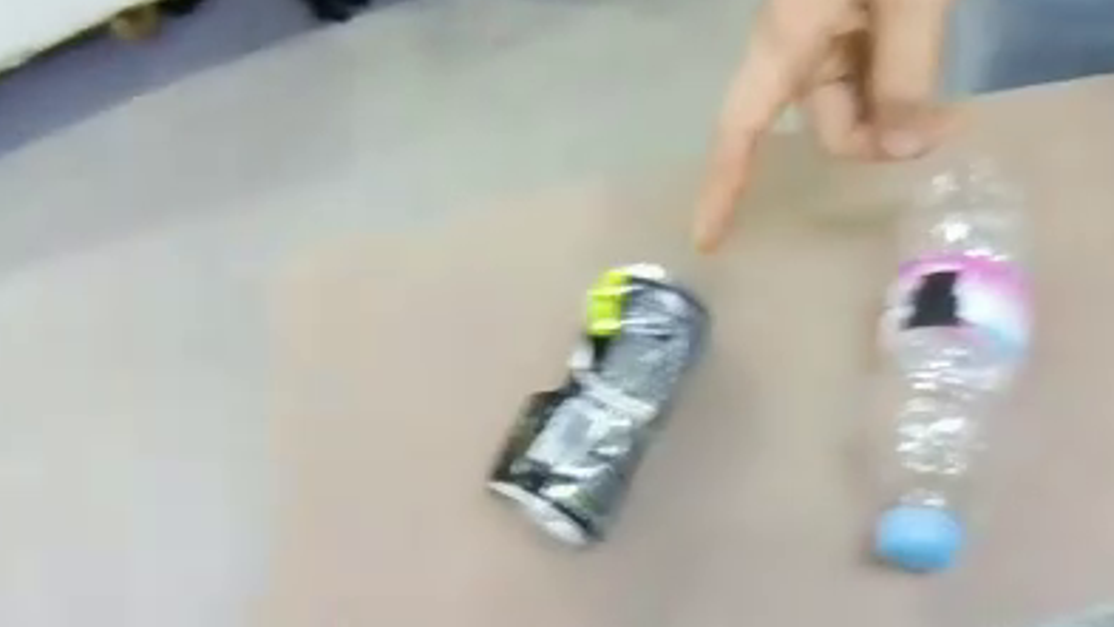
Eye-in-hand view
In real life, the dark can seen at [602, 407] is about 112 millimeters long.
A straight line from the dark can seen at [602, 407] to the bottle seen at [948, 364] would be 136 millimeters long.
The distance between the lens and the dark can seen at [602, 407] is 405 millimeters.
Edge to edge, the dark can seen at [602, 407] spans 43 millimeters.
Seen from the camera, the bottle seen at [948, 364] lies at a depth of 379 millimeters.
